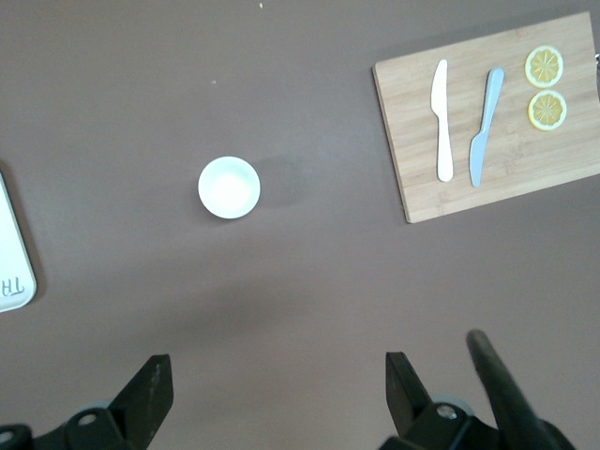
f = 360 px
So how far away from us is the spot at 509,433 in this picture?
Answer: about 9.3 cm
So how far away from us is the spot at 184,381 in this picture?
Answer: about 55.4 cm
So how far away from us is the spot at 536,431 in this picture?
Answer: about 9.1 cm
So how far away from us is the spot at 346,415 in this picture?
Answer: about 57.7 cm
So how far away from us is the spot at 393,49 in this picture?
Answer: about 52.9 cm
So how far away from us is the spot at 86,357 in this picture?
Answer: about 54.0 cm
